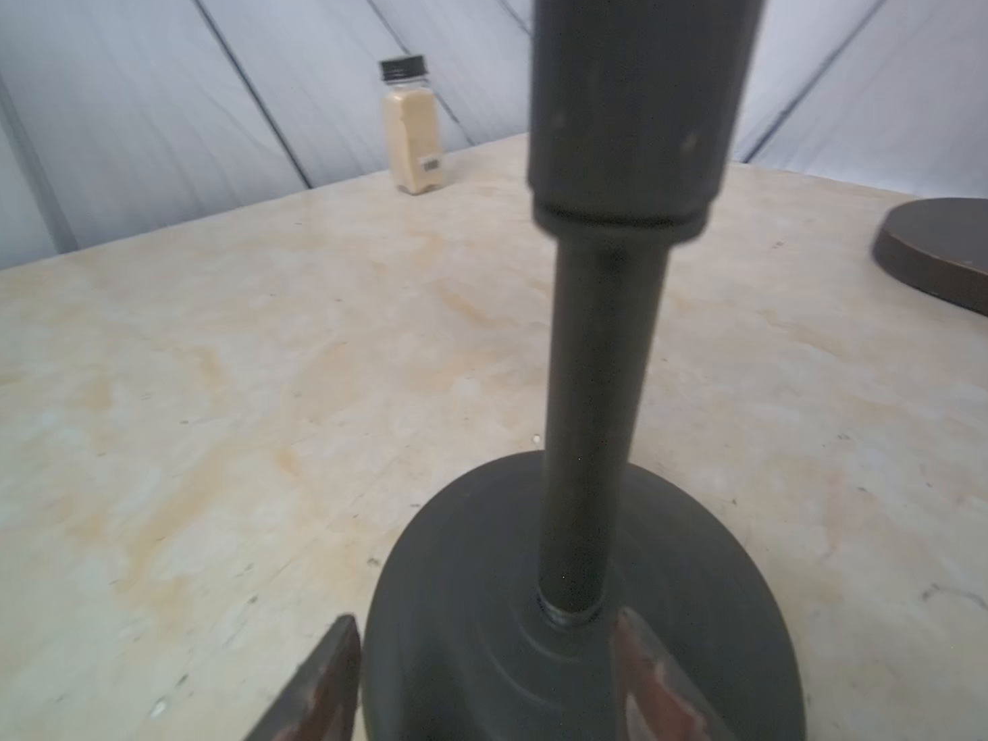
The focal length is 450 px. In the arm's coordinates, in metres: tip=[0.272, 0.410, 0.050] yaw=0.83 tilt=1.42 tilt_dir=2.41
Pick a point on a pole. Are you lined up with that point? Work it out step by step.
Pole: pixel (602, 387)
Where the gripper would land if lowered vertically: (497, 667)
Offset right in the image ≈ 0.022 m
Offset up in the image ≈ 0.008 m
Image right, in the arm's axes = (cos(yaw), sin(yaw)) = (cos(0.83), sin(0.83)) = (0.675, 0.738)
Image up, in the arm's axes = (-sin(yaw), cos(yaw)) = (-0.738, 0.675)
Move = offset right · image right + offset up · image up = 0.022 · (0.675, 0.738) + 0.008 · (-0.738, 0.675) = (0.009, 0.022) m
Goal = tip + move = (0.272, 0.410) + (0.009, 0.022) = (0.281, 0.432) m
Distance to move = √(0.009² + 0.022²) = 0.024 m
Lined up (within 0.02 m)? 0.024 ≥ 0.02, so no
